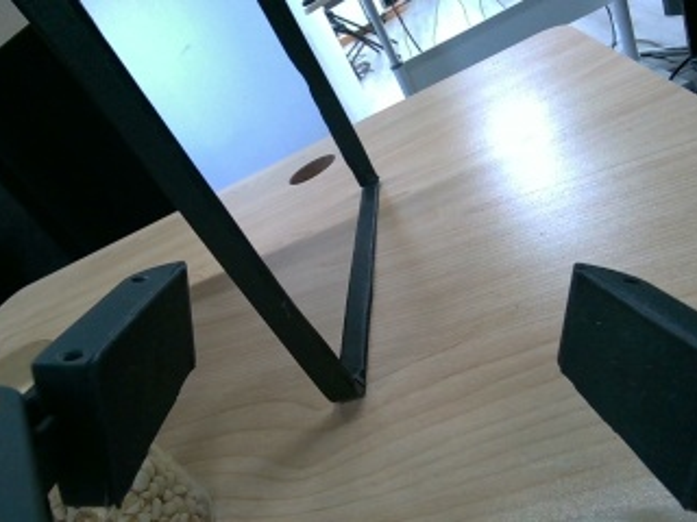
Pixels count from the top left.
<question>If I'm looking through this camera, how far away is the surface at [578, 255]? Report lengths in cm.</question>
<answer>18.6 centimeters</answer>
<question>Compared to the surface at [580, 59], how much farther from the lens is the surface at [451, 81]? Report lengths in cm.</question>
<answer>11.7 centimeters</answer>
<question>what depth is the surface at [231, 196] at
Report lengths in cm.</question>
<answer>51.5 centimeters</answer>
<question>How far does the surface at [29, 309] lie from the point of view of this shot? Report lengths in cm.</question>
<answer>55.8 centimeters</answer>
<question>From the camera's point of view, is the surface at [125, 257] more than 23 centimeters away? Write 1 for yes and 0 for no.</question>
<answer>1</answer>
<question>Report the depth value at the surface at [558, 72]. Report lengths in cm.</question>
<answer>34.2 centimeters</answer>
